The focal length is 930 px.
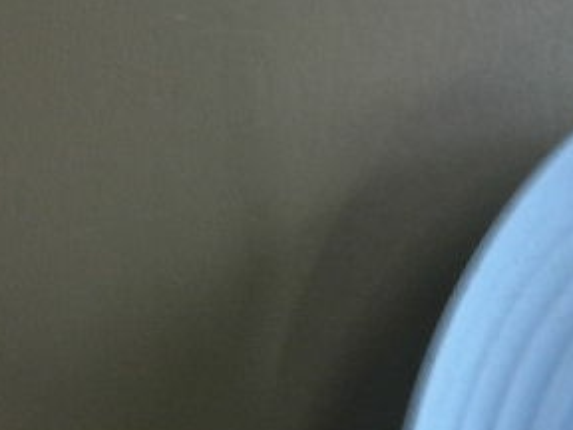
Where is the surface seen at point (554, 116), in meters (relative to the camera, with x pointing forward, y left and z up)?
(0.205, -0.060, 0.022)

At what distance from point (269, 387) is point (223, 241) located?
3.0 cm

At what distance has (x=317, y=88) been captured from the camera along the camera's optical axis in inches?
7.53

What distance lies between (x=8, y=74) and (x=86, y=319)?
1.89 inches

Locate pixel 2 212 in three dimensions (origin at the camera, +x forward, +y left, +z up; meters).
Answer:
(0.174, 0.052, 0.001)

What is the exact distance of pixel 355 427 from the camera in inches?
7.37

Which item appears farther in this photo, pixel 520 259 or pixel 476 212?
pixel 476 212

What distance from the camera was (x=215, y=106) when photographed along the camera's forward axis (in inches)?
7.31

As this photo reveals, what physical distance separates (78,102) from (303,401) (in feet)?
0.239

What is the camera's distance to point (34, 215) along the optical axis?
0.175 meters

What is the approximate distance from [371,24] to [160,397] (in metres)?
0.088

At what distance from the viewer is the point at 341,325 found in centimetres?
18.8

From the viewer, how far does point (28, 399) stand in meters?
0.172

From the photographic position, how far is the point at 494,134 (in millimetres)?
201

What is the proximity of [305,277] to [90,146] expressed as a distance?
0.162ft

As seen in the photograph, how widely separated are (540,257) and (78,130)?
94mm

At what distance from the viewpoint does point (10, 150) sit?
0.175 metres

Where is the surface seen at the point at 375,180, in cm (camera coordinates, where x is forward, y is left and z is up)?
(19.3, -1.9, 0.7)

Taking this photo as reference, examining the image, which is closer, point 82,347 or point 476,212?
point 82,347

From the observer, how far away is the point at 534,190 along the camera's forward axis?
172 millimetres

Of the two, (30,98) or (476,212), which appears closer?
(30,98)
